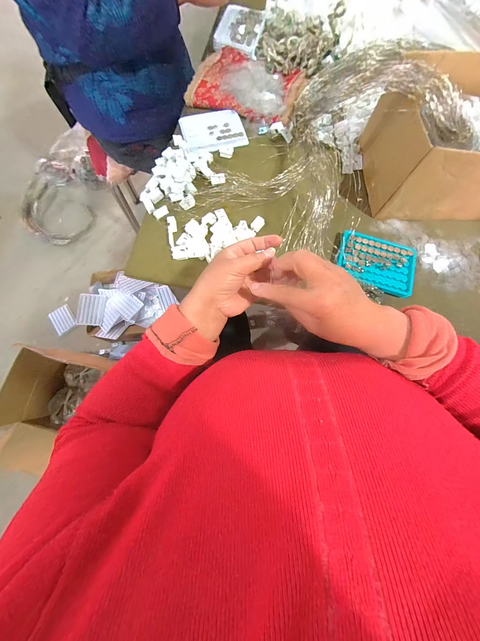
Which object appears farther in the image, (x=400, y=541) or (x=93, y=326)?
(x=93, y=326)

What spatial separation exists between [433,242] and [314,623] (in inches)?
21.66

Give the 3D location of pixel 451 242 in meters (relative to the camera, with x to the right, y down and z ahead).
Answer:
(0.404, -0.149, 0.450)

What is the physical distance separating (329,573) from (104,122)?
0.932m

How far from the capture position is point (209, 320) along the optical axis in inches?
11.84

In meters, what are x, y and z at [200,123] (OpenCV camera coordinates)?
(-0.085, -0.422, 0.507)

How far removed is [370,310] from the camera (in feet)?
0.864

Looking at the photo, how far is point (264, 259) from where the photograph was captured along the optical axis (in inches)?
11.71

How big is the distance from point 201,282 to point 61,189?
1605mm

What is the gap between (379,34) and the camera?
0.521 metres

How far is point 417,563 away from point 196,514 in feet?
0.437

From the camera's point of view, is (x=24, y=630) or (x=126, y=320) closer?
(x=24, y=630)

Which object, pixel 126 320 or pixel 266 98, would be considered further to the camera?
pixel 126 320

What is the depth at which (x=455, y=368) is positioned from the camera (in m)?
0.252

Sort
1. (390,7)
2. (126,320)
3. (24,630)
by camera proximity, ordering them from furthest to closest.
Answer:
(126,320) > (390,7) > (24,630)

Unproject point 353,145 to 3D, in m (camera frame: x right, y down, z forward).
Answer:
(0.240, -0.368, 0.497)

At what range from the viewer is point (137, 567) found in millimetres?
138

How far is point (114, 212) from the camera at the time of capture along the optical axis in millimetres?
1346

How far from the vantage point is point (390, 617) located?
4.72 inches

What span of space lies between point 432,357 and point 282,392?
6.34 inches

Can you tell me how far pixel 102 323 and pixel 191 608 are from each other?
40.48 inches

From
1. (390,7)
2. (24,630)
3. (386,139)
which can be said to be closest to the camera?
(24,630)

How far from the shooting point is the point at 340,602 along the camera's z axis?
12.4cm
